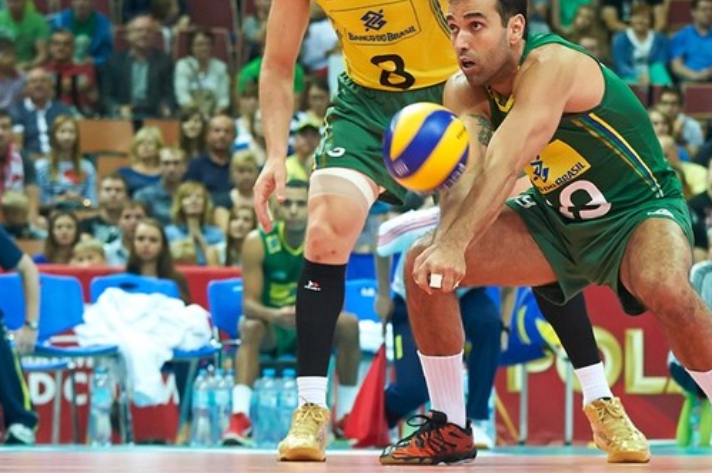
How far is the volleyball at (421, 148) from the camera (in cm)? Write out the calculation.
Edges: (426, 102), (426, 194)
Actual size ≈ 28.9 cm
Size in the image = 194 - 102 = 92 px
Focal length ≈ 1740 px
Depth = focal length · actual size / size in the image = 1740 · 28.9 / 92 = 546.6 cm
